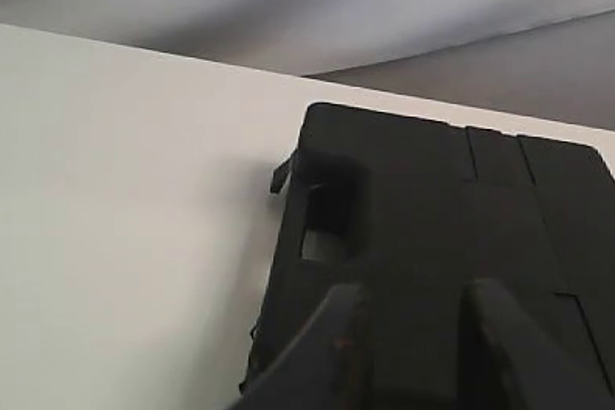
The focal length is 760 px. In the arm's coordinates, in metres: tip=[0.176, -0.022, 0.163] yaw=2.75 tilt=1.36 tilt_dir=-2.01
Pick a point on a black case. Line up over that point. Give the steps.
Black case: pixel (407, 207)
Where the gripper would land: below the picture
Offset right in the picture ~ 0.028 m
Offset up in the picture ~ 0.252 m
Picture right, in the arm's axes = (cos(yaw), sin(yaw)) = (cos(2.75), sin(2.75)) = (-0.924, 0.382)
Picture up, in the arm's axes = (-sin(yaw), cos(yaw)) = (-0.382, -0.924)
Move = offset right * picture right + offset up * picture up = 0.028 * (-0.924, 0.382) + 0.252 * (-0.382, -0.924) = (-0.122, -0.222) m
New position = tip + move = (0.176, -0.022) + (-0.122, -0.222) = (0.054, -0.244) m
Distance to move = sqrt((-0.122)**2 + (-0.222)**2) = 0.253 m
Lined up to begin with (within 0.02 m)? 0.253 >= 0.02, so no
